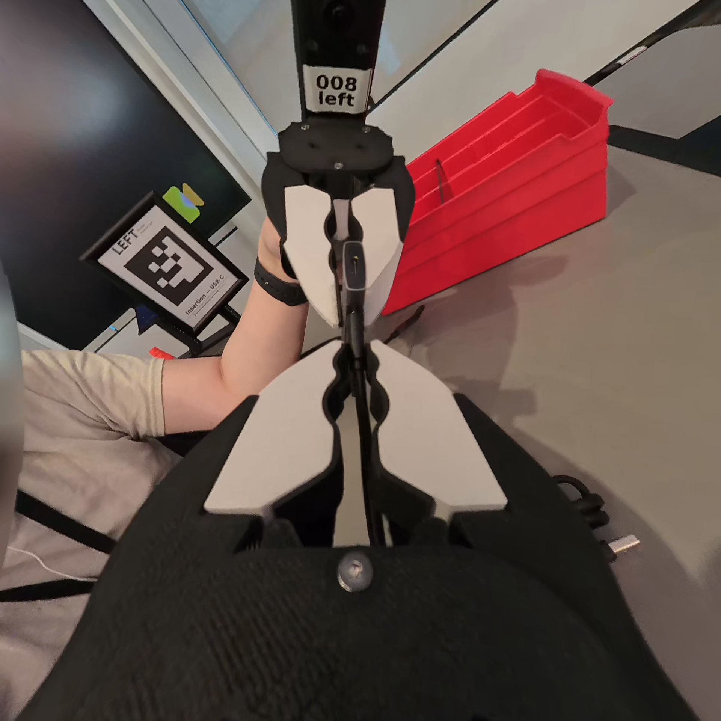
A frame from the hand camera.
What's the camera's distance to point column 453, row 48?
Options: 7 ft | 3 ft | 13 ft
7 ft
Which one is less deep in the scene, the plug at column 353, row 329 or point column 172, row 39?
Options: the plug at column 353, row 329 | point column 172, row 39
the plug at column 353, row 329
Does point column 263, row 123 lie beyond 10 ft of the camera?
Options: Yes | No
No
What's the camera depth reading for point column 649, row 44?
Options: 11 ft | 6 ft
6 ft
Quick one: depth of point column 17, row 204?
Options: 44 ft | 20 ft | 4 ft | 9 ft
4 ft
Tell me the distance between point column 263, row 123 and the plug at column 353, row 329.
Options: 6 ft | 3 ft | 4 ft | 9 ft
9 ft
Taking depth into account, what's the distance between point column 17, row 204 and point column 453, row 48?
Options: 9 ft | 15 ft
9 ft
